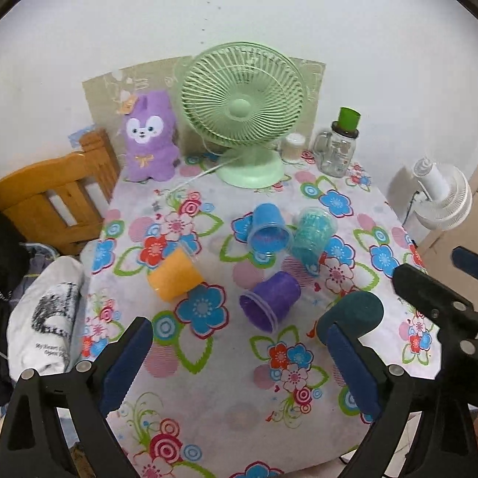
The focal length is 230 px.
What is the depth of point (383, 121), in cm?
52.7
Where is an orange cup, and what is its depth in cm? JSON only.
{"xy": [174, 276], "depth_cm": 31.8}
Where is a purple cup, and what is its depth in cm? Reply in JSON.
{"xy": [271, 300], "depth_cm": 28.9}
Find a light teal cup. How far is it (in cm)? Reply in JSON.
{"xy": [313, 232], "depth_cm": 36.2}
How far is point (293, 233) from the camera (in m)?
0.436
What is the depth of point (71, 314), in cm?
44.2
